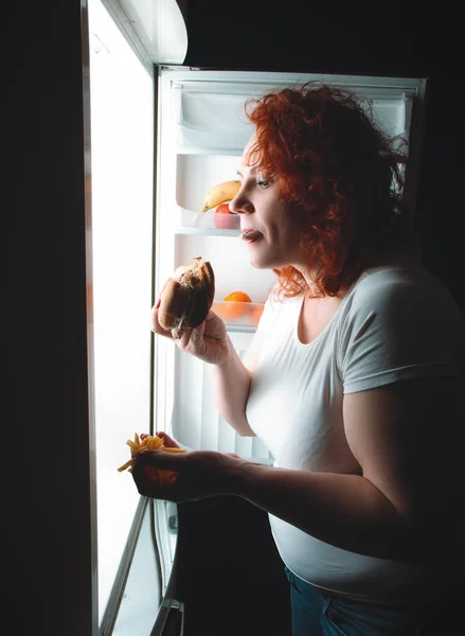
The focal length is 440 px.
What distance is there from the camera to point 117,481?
124 cm

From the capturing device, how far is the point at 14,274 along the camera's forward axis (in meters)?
0.42

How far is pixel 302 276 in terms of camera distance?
100 cm

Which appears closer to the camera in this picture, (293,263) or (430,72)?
(293,263)

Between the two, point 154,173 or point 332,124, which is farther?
point 154,173

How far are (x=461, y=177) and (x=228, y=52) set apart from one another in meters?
0.85

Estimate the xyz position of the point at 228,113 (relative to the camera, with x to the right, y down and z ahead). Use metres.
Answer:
(-0.01, -0.57, 1.24)

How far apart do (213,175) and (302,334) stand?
0.77 m

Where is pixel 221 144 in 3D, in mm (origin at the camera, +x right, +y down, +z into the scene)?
(-29, -471, 1209)

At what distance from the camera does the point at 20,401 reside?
0.45 metres

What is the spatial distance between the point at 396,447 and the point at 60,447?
0.43 metres

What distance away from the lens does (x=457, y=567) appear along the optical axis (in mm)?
723

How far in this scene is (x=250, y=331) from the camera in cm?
134

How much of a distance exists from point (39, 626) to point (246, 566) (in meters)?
1.35

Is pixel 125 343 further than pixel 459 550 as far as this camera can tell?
Yes

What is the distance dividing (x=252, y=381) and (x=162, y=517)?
24.5 inches

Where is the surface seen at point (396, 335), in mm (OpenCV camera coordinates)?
(222, 24, 600)

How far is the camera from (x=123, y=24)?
2.99ft

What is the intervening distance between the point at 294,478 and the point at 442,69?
1366 millimetres

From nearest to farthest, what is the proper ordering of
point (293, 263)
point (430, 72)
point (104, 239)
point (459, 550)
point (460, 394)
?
point (460, 394) < point (459, 550) < point (293, 263) < point (104, 239) < point (430, 72)

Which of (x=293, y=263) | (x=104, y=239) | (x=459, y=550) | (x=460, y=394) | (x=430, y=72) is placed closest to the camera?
(x=460, y=394)

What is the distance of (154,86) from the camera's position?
1.24m

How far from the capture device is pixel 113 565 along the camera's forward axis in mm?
1074
